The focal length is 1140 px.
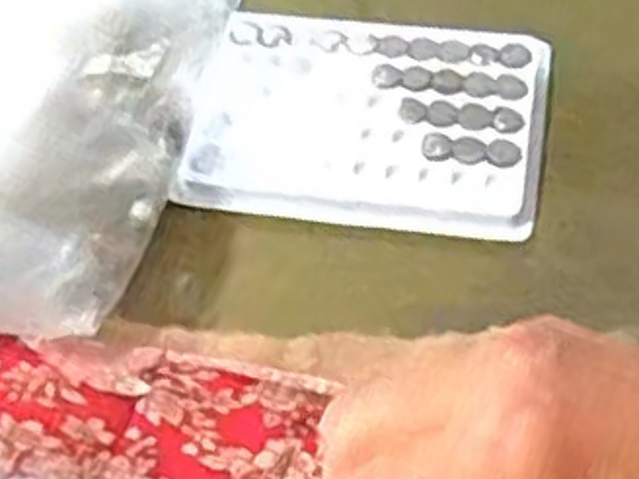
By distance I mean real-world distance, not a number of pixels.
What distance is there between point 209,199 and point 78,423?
9.4 centimetres

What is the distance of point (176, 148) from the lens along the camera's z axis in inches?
16.24

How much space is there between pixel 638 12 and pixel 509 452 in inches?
9.93

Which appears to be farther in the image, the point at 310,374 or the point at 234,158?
the point at 234,158

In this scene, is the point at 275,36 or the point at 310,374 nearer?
the point at 310,374

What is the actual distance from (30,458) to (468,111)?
7.59 inches

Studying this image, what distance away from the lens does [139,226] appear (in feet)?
1.302

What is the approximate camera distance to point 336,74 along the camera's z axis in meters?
0.433

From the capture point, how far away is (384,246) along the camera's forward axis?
0.393 metres

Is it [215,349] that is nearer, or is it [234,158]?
[215,349]

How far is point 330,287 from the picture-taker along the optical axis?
387 mm

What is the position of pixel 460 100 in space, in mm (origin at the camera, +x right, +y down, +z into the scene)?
(52, -51, 420)

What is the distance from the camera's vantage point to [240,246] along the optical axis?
39.9 cm

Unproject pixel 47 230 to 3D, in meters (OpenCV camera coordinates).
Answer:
(-0.087, -0.003, 0.369)

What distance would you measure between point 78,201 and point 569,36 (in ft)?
0.659

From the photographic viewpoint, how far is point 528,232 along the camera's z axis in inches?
15.30

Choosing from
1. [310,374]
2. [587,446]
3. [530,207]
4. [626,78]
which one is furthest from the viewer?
[626,78]

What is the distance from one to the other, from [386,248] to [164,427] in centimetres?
9.7

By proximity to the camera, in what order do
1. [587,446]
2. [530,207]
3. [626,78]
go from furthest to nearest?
1. [626,78]
2. [530,207]
3. [587,446]

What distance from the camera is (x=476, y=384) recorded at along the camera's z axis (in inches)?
10.95

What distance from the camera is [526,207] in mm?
391

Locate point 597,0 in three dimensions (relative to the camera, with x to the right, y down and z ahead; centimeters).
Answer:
(11.1, -9.6, 45.4)

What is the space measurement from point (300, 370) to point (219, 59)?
14.4 centimetres
